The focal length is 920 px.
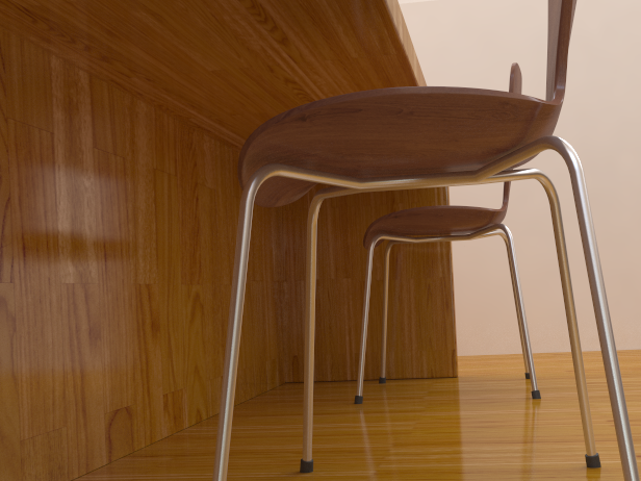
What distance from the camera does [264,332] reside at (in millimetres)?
2235

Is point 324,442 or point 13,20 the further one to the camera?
point 324,442

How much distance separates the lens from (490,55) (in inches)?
123

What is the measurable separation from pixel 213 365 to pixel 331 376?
2.05 ft

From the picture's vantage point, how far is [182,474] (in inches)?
47.5

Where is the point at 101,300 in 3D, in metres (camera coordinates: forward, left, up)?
(1.33, 0.31, -0.09)

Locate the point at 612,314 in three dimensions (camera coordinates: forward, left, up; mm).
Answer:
(2999, -958, -244)

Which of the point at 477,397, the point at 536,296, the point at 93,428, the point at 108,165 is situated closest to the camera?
the point at 93,428

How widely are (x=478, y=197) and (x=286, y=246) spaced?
93 centimetres

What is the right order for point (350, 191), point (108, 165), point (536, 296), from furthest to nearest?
point (536, 296) → point (108, 165) → point (350, 191)

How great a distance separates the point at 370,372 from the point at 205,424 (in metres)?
0.77

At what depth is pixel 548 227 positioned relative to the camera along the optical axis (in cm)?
305

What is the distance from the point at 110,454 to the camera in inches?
52.1

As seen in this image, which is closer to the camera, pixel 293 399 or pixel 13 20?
pixel 13 20

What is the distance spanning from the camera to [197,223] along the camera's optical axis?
1.78 metres

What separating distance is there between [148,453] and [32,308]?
0.36 m

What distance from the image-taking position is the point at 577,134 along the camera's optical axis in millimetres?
3051

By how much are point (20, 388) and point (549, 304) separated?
2.25m

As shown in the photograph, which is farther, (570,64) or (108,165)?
(570,64)

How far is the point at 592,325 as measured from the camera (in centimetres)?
301

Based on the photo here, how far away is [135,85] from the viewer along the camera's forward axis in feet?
4.66

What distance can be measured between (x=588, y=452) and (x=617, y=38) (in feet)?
7.35

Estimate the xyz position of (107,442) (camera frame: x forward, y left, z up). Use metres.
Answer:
(1.32, 0.30, -0.29)
